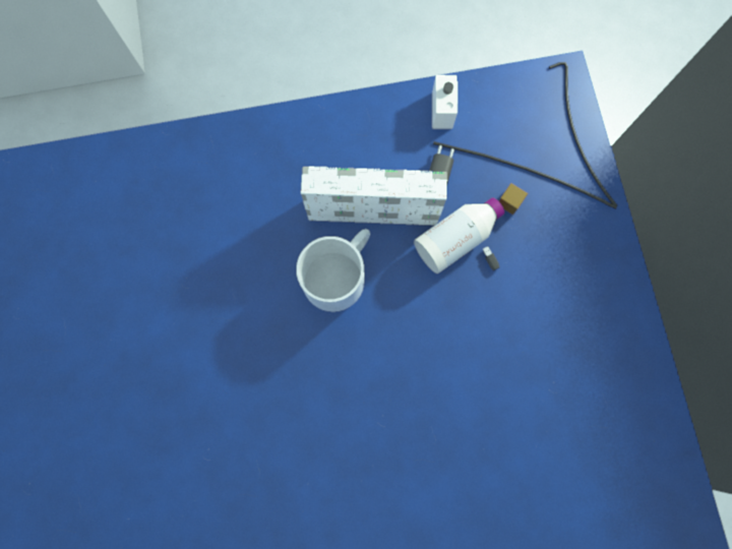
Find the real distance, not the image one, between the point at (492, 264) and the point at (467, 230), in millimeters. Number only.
73
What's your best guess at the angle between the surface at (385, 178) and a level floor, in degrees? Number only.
0
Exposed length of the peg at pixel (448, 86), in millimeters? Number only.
10
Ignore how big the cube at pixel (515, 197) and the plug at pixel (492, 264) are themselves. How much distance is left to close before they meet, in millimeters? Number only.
66
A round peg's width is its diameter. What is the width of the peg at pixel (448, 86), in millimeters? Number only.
15
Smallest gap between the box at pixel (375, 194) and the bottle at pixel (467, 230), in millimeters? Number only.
5
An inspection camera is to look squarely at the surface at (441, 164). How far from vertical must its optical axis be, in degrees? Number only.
1
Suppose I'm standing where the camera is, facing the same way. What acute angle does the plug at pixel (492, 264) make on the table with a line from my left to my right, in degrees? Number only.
64
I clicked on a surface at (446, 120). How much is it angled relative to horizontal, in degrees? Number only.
90
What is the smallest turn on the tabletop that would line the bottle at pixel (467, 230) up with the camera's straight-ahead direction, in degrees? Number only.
55
